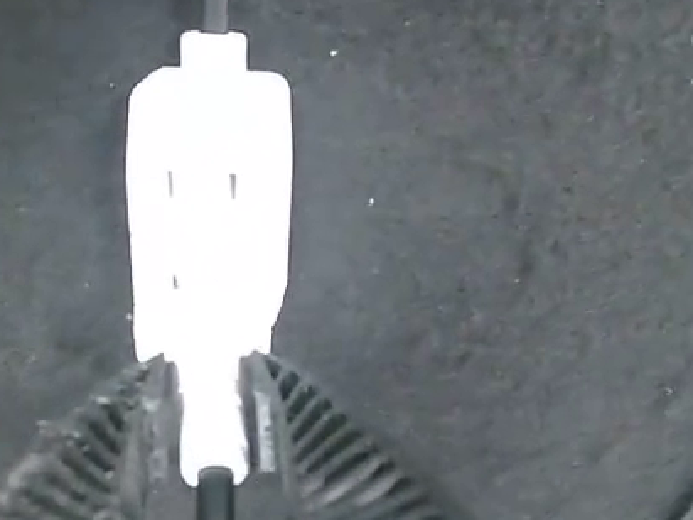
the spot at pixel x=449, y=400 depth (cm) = 20
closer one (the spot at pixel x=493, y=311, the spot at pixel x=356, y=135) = spot at pixel x=356, y=135
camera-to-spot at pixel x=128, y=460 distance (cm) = 10
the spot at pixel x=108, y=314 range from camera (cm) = 17
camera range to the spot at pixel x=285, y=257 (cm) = 17
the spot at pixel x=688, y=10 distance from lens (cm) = 17
